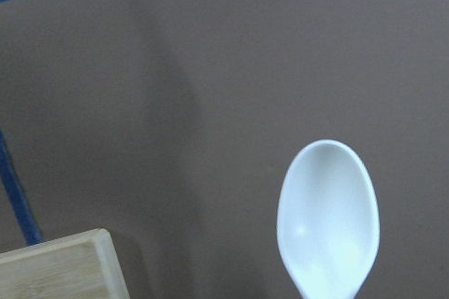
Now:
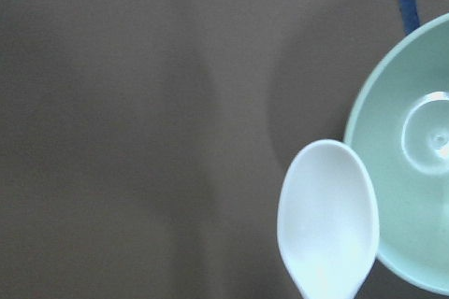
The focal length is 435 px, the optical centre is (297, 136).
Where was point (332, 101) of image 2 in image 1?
out of view
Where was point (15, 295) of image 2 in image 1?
hidden
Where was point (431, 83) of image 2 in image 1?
out of view
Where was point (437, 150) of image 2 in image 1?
out of view
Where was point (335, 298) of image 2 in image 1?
moved
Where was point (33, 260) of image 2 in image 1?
hidden
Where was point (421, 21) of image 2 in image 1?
out of view
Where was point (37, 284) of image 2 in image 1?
hidden
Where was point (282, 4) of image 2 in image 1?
out of view
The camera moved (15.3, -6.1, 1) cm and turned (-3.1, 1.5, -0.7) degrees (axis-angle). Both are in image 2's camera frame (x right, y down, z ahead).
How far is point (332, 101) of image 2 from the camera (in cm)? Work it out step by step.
Match in image 1: out of view, so can't triangulate
Depth by eye ≈ 24.0 cm
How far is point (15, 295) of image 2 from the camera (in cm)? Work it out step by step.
Match in image 1: hidden, so can't triangulate
Depth by eye ≈ 24.2 cm
